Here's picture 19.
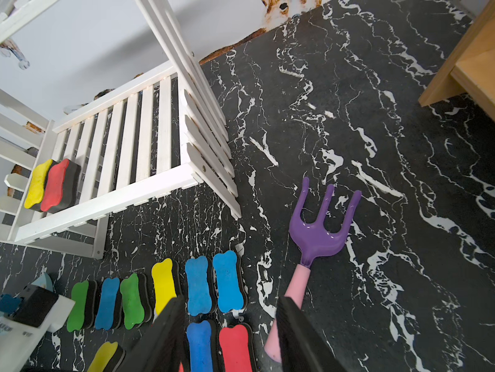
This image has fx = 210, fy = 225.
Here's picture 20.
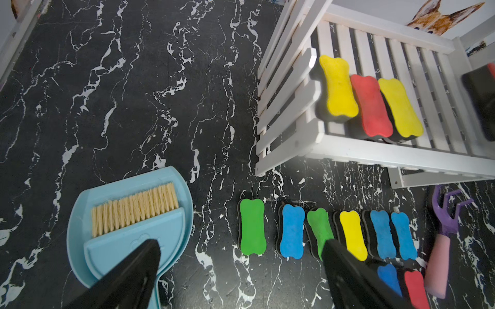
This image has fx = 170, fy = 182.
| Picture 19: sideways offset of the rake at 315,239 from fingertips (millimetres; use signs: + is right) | +108 |
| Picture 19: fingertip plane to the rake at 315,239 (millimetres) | 153 |
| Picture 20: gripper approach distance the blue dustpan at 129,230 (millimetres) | 95 |
